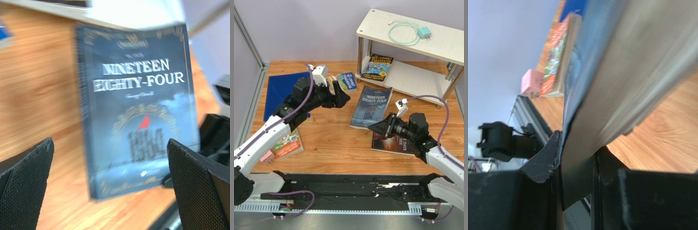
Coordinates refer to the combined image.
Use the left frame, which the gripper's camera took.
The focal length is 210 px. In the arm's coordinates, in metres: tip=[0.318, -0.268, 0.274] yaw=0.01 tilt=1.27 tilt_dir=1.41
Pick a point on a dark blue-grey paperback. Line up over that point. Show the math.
Dark blue-grey paperback: pixel (139, 124)
Going straight down, the gripper lands at: (38, 170)
Offset right in the picture ≈ 0.078 m
Offset up in the picture ≈ 0.046 m
Picture right, in the arm's axes = (cos(yaw), sin(yaw)) = (cos(0.01), sin(0.01)) = (1.000, 0.010)
Picture up, in the arm's axes = (-sin(yaw), cos(yaw)) = (-0.010, 1.000)
Move = offset right · picture right + offset up · picture up = 0.078 · (1.000, 0.010) + 0.046 · (-0.010, 1.000) = (0.078, 0.047) m
Goal = tip + move = (0.318, -0.268) + (0.078, 0.047) = (0.396, -0.221) m
Distance to move = √(0.078² + 0.047²) = 0.091 m
Lined up already (within 0.02 m)? 0.091 ≥ 0.02, so no
